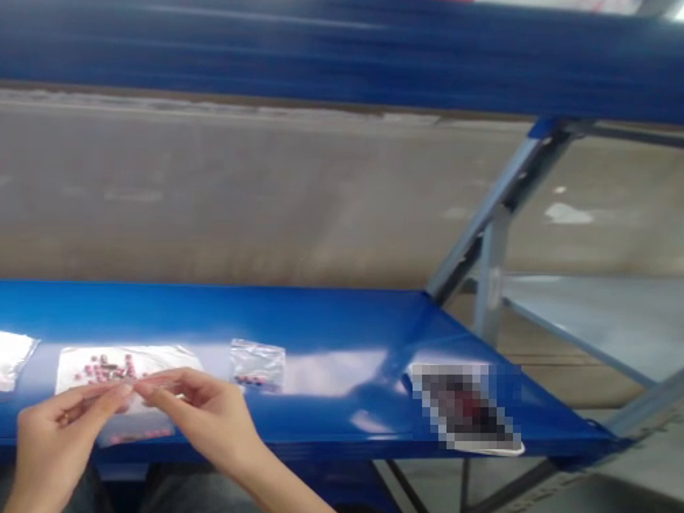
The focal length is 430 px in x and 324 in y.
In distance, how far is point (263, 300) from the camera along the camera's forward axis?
2.483 ft

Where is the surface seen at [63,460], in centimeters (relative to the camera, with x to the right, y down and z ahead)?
(-17.0, 17.5, 22.0)

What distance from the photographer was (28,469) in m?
0.21

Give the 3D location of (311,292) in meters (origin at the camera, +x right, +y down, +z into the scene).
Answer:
(-0.053, 0.086, 0.820)

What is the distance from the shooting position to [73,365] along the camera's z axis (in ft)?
1.38

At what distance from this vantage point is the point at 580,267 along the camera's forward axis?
51.61 inches

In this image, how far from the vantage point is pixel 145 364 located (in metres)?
0.46

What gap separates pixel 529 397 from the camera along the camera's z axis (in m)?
0.65

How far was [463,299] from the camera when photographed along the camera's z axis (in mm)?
902

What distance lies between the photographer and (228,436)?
0.899ft

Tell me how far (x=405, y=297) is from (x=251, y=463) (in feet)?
2.10

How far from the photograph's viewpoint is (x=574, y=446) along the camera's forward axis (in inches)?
22.88

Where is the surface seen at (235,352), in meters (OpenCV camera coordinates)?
(-0.127, 0.162, 0.536)
